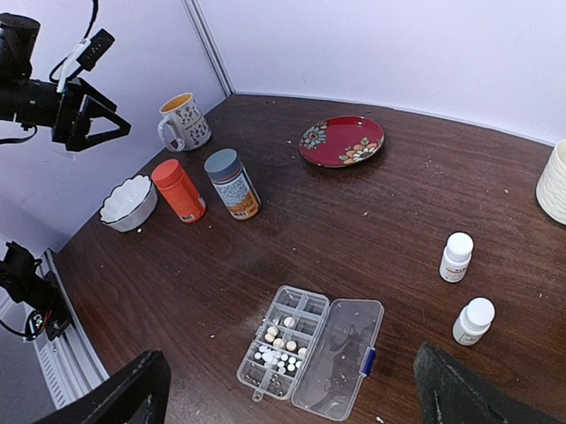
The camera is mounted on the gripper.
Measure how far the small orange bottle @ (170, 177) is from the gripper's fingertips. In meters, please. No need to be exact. 0.41 m
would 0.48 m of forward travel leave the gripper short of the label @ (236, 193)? no
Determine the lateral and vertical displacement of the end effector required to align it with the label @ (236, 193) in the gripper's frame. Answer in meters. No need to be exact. 0.08 m to the left, then 0.07 m down
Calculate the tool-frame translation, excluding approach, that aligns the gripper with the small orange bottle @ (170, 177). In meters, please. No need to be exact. 0.18 m to the left, then 0.04 m down
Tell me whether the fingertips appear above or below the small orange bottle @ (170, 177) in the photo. below
